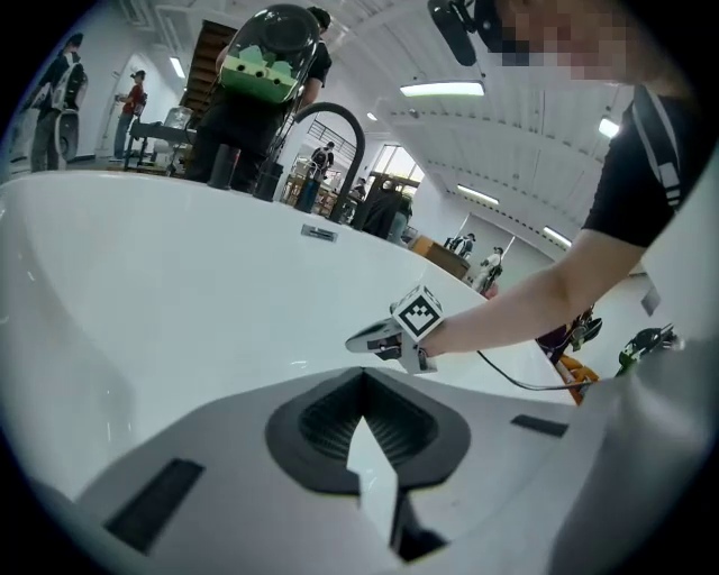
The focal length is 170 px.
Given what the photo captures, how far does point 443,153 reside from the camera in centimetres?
287.7

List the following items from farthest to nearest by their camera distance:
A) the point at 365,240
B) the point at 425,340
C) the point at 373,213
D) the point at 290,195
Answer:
the point at 290,195 > the point at 373,213 > the point at 365,240 > the point at 425,340

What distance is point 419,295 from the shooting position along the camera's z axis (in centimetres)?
28.9

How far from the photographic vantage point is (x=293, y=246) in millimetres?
343

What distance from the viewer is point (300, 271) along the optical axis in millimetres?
383

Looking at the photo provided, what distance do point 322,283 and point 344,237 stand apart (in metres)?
0.13

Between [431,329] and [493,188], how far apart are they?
4.38 meters

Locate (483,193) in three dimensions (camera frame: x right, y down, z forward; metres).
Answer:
(2.736, -2.021, 3.055)

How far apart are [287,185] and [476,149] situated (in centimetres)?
324.4

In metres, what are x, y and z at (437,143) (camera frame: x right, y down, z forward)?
(1.511, -2.790, 2.625)

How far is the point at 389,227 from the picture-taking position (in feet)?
4.94

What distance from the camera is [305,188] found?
13.14 inches

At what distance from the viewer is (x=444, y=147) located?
2.65m

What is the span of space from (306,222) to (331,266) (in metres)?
0.14

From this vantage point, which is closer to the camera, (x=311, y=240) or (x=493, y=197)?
(x=311, y=240)

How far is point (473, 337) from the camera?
253 millimetres

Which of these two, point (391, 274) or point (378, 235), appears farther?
point (378, 235)

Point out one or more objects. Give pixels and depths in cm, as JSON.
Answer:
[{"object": "black arched faucet", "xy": [358, 142], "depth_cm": 32.9}]
